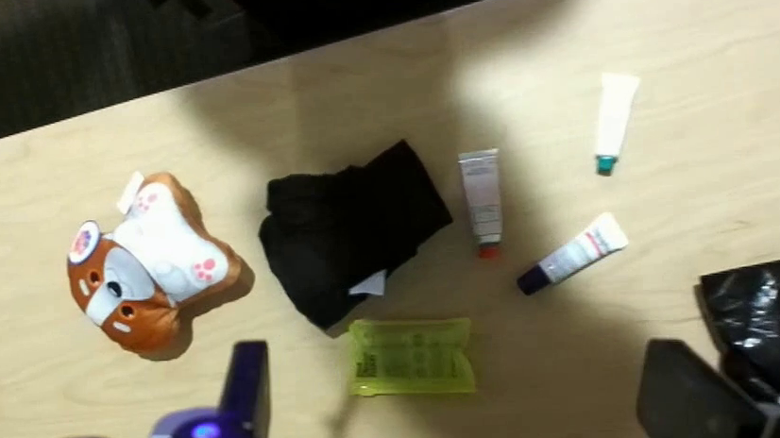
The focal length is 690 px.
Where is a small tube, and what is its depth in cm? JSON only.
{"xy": [601, 239], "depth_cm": 51.0}
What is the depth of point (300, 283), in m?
0.519
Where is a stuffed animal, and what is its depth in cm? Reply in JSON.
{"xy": [147, 267], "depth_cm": 51.9}
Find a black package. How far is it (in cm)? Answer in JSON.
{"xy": [348, 225], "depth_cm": 50.6}
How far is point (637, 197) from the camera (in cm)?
51.2
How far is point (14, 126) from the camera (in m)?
1.421
